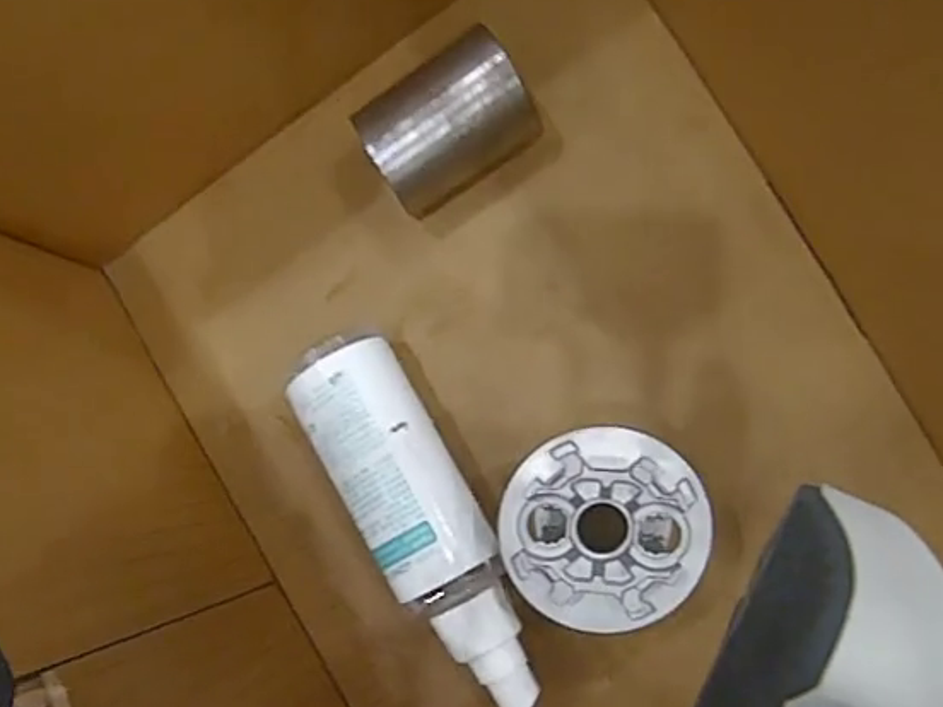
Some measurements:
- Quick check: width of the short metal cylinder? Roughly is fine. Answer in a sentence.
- I'd put it at 5 cm.
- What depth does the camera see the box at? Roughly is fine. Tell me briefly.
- About 19 cm from the camera.
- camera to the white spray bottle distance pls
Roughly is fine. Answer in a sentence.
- The depth is 27 cm.
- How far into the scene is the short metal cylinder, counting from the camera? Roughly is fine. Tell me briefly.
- Roughly 26 cm.
